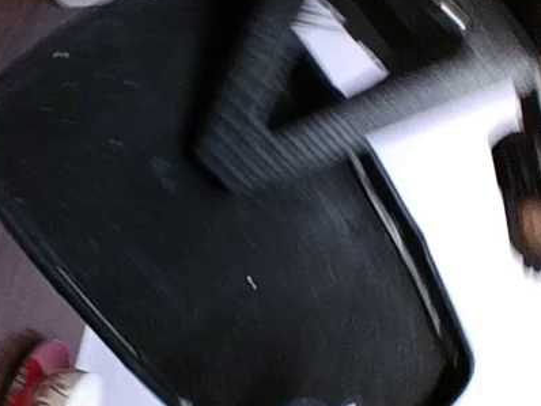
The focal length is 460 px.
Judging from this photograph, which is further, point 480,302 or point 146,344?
point 480,302

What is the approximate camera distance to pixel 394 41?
0.116 meters

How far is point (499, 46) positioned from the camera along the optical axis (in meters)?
0.090

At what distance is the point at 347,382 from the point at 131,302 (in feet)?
0.217

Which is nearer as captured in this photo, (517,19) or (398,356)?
(517,19)

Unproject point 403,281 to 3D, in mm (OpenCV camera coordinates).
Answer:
(38, 22, 128)

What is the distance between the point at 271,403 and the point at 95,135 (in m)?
0.078

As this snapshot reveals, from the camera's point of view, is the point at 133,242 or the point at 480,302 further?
the point at 480,302

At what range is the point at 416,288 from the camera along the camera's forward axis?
0.130 m

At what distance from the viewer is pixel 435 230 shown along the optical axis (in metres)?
0.709

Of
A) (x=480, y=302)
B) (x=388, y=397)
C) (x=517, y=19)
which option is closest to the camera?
(x=517, y=19)

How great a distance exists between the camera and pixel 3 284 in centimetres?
38.4

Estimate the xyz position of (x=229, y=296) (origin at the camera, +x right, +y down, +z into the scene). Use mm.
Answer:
(-9, 22, 105)

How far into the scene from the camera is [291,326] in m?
0.114

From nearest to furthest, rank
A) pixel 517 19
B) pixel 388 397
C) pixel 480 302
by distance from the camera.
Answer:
pixel 517 19
pixel 388 397
pixel 480 302

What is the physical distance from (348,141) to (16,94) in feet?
0.234

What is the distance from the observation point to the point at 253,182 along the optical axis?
0.101 m

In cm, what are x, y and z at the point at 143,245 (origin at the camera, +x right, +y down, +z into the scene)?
(-2.7, 0.9, 9.5)

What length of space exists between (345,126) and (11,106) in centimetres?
7.1

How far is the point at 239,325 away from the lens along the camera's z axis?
107 mm

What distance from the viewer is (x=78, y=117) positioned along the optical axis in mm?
88

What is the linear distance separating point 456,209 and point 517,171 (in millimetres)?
625
